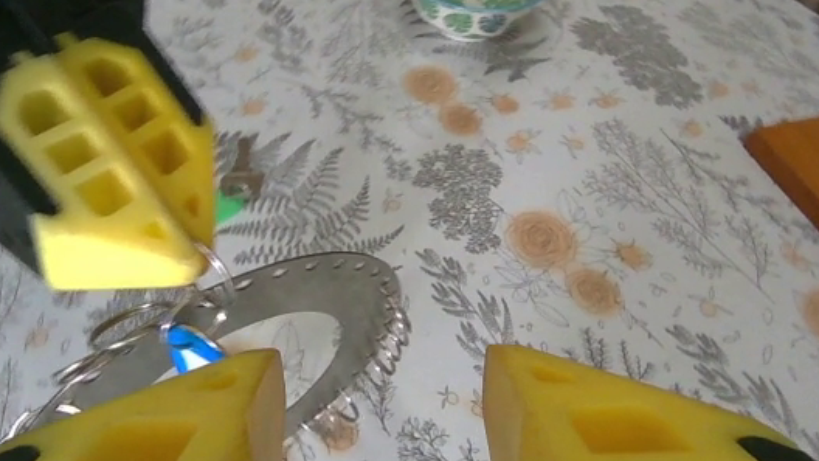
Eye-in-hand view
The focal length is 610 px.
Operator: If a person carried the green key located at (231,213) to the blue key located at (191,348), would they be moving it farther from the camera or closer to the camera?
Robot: closer
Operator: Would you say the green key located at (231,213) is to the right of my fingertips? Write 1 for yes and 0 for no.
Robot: 0
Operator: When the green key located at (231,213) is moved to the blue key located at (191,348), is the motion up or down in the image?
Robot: down
